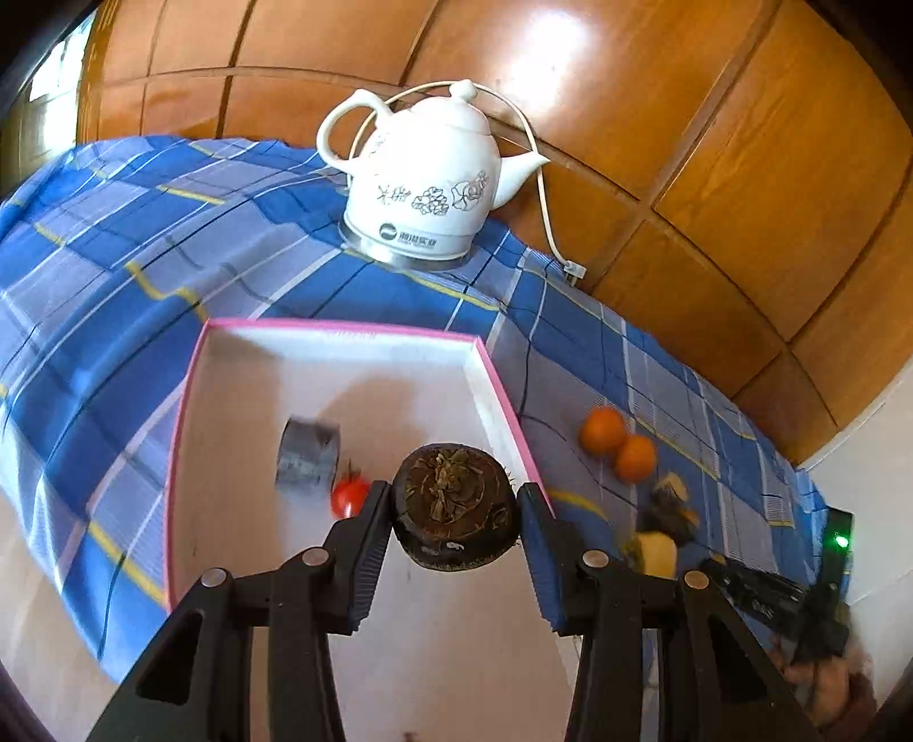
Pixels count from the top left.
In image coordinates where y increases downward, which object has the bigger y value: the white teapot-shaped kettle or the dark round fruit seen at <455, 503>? the dark round fruit
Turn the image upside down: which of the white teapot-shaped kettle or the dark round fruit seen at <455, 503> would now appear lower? the white teapot-shaped kettle
